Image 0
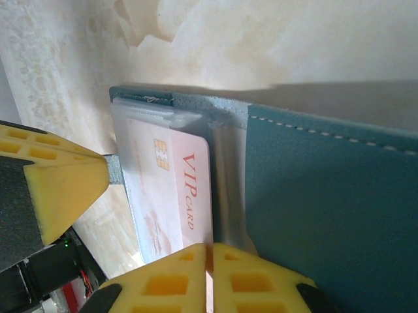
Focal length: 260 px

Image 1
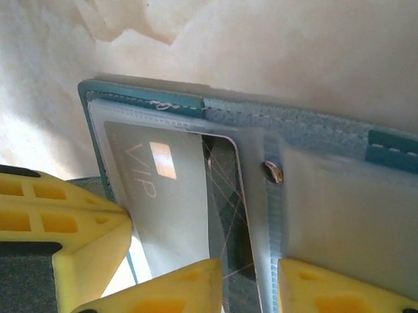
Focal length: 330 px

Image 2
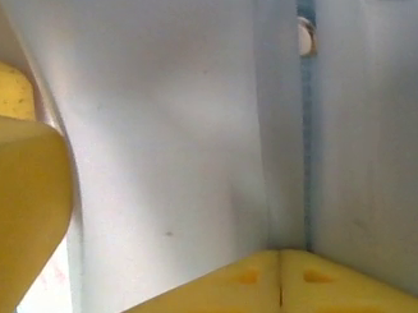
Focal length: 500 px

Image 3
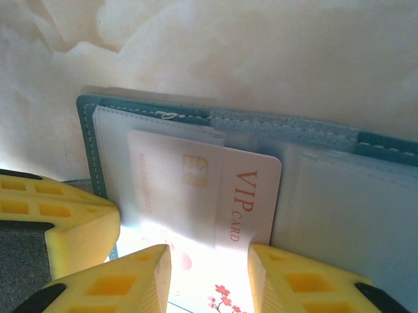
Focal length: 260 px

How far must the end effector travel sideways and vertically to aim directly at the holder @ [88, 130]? The offset is 4.9 centimeters left and 3.8 centimeters up.
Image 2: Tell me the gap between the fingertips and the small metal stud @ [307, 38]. Distance is 4.7 centimeters.
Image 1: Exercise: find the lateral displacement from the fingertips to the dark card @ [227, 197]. Maybe 0.6 centimeters left.
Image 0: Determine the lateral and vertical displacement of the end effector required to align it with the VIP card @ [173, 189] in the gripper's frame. 1.5 centimeters left and 1.7 centimeters up in the gripper's frame.
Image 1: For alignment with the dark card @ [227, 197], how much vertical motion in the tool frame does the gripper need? About 1.9 centimeters up.
